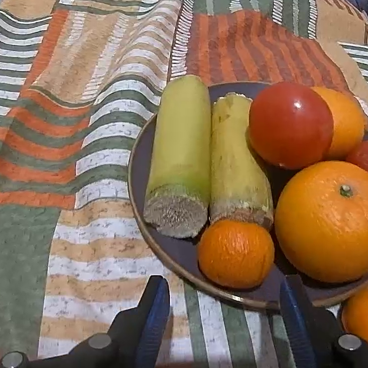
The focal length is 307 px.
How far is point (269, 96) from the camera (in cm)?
16.0
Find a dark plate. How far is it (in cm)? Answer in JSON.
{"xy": [175, 256], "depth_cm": 16.3}
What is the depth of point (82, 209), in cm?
18.5
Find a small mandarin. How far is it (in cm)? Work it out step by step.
Location: (236, 253)
Endpoints: (200, 239), (270, 269)
Size in pixels = √((270 − 200)² + (269 − 239)²) = 76 px
Physical size ≈ 3.7 cm
Depth = focal length × physical size ÷ size in pixels = 307 × 3.7 ÷ 76 = 14.9 cm
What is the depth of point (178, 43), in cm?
30.4
